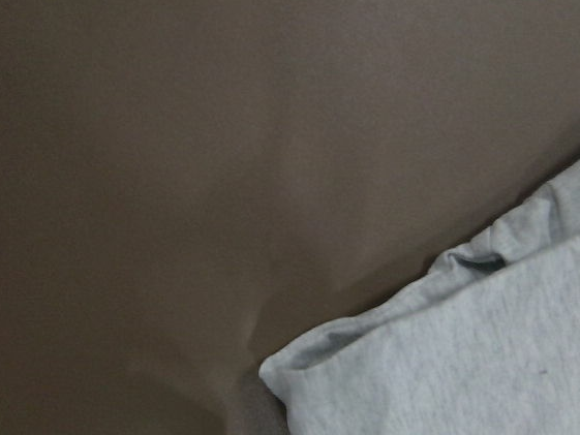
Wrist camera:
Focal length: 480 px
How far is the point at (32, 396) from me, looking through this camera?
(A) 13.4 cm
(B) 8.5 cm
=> (A) 13.4 cm
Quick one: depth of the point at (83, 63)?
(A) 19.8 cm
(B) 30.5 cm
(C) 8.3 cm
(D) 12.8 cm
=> (D) 12.8 cm
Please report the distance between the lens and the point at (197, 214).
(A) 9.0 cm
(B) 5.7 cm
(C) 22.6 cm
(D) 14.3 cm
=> (D) 14.3 cm
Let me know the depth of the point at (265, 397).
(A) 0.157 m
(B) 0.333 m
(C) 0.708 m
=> (A) 0.157 m
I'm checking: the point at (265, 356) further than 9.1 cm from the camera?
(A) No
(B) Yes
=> (B) Yes
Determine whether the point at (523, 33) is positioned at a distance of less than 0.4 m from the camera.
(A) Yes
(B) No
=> (A) Yes
